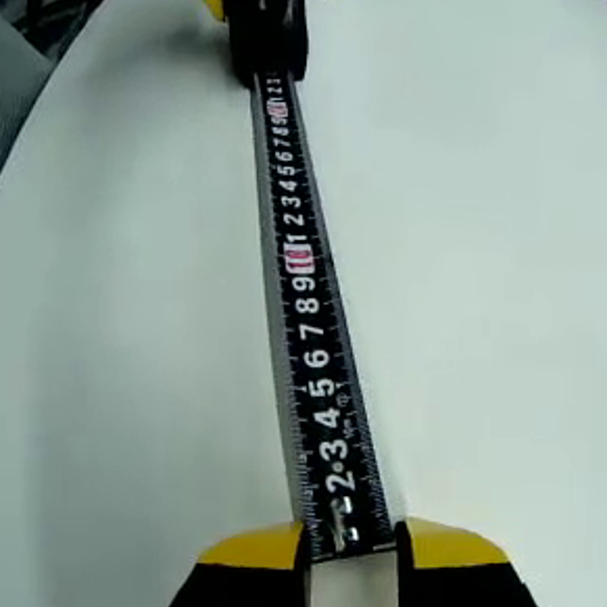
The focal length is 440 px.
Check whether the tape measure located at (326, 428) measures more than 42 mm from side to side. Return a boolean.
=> false
